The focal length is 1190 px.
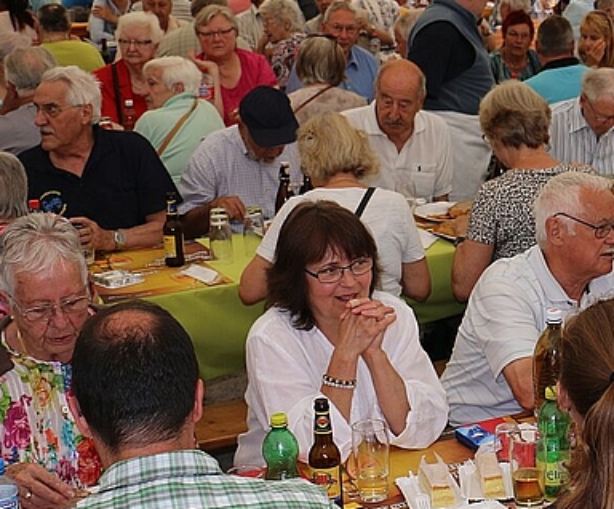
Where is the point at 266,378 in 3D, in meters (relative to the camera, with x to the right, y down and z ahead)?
(-0.10, 0.31, 2.97)

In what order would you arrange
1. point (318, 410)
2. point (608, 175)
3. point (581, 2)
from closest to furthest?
1. point (318, 410)
2. point (608, 175)
3. point (581, 2)

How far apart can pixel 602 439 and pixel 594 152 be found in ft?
13.3

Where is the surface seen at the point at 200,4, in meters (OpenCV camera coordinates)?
(-0.72, -1.69, 8.16)

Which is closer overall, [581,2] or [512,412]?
[512,412]

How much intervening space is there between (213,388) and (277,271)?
2.50 metres

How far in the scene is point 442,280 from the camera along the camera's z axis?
459 centimetres

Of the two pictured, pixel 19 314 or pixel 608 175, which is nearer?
pixel 19 314

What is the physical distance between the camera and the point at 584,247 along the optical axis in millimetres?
3354

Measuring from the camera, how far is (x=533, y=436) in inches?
106

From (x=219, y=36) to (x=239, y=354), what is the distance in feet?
9.67

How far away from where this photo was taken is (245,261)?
14.6ft

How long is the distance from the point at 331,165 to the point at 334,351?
139 cm

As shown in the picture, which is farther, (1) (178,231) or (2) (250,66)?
(2) (250,66)

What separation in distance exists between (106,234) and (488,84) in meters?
2.74

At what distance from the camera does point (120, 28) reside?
6694 mm

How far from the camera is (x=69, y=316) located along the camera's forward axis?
285 cm

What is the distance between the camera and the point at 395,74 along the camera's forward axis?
17.3 feet

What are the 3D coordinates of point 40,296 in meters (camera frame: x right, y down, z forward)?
(-0.63, 0.10, 2.82)

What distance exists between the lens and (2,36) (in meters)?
6.65

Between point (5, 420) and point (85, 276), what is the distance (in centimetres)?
40

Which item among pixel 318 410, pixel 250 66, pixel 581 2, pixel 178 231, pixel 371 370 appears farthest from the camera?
pixel 581 2

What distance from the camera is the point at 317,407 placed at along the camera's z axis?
2507 millimetres
